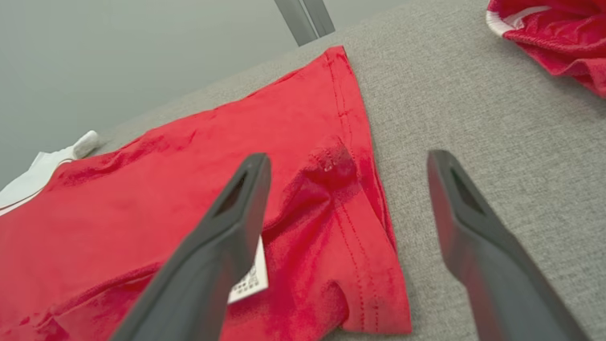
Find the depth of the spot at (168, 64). 72.5 cm.
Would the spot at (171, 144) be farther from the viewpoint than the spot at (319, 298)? Yes.
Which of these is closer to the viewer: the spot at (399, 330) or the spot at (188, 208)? The spot at (399, 330).
